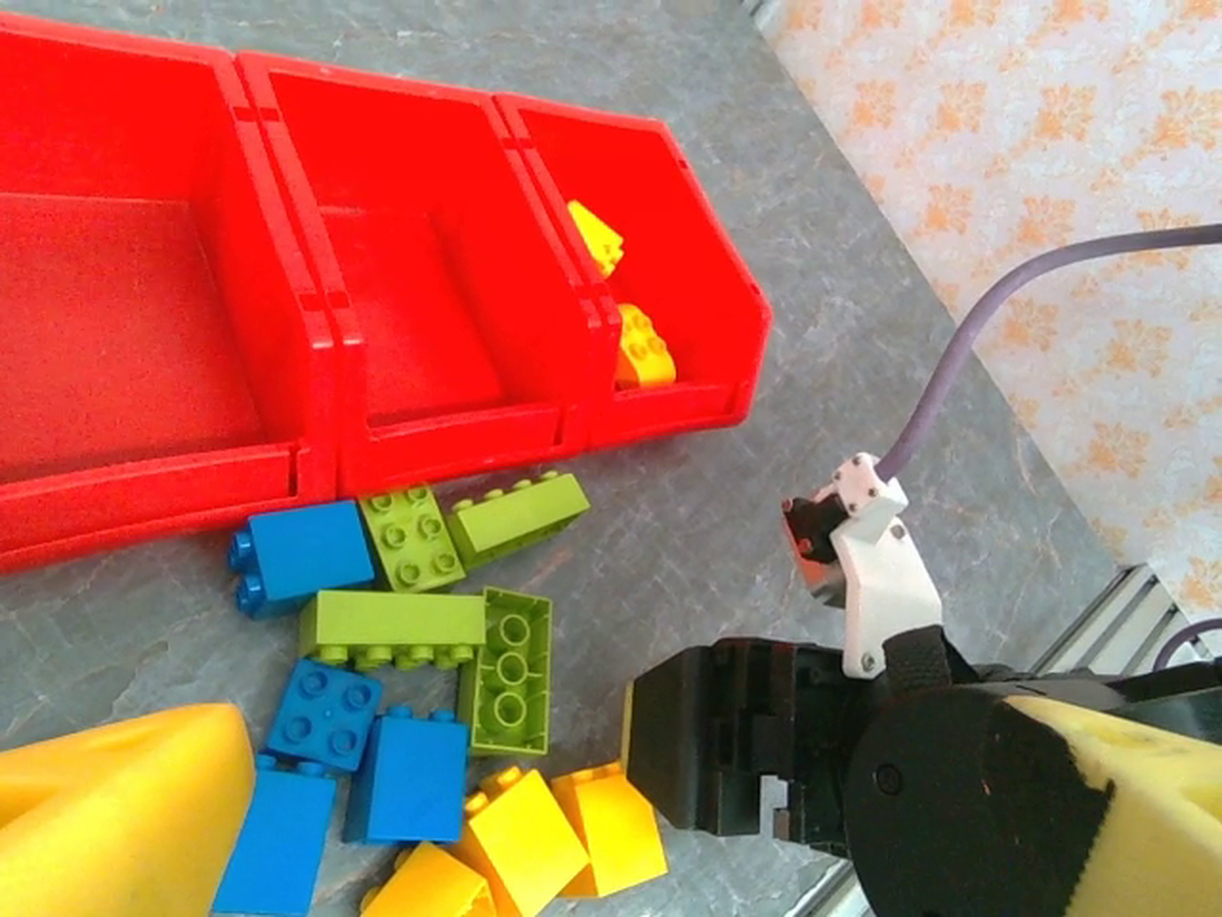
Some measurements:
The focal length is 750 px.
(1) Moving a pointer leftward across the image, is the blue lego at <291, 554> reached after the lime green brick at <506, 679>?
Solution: yes
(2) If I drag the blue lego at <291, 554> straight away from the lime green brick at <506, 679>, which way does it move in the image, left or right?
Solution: left
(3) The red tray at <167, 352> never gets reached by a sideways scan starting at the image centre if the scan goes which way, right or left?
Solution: right
